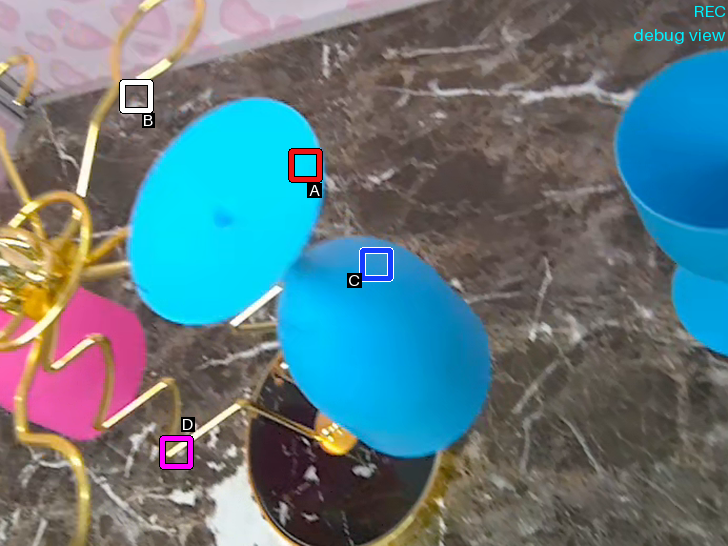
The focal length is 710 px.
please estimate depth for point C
Depth: 0.287 meters.
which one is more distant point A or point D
Point D is the more distant one.
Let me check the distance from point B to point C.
Around 0.619 meters, point to point.
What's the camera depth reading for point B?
That's 0.805 meters.
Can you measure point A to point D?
Estimated: 0.425 meters.
